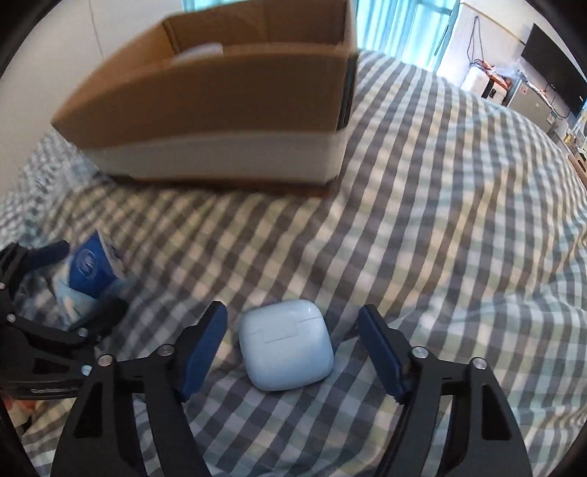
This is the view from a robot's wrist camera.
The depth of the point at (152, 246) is 6 in.
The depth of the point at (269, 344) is 4 in.
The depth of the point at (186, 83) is 3 in.
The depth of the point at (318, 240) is 6 in.
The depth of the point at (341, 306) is 5 in.
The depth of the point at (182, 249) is 6 in.
